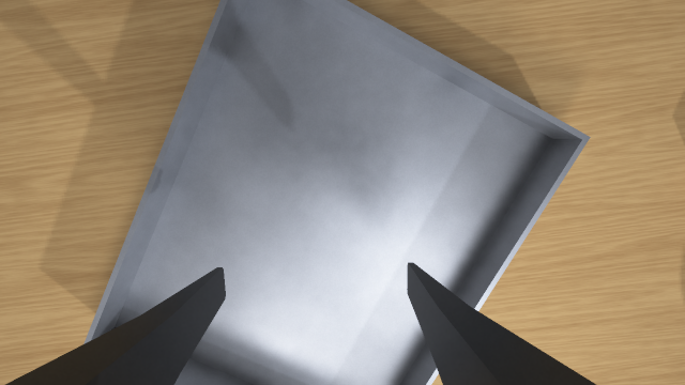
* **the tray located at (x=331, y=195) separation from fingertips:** 6 centimetres
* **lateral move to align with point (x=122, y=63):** left by 11 centimetres
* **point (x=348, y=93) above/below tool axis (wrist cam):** up by 9 centimetres
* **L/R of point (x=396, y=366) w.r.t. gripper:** right
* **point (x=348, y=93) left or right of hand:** right
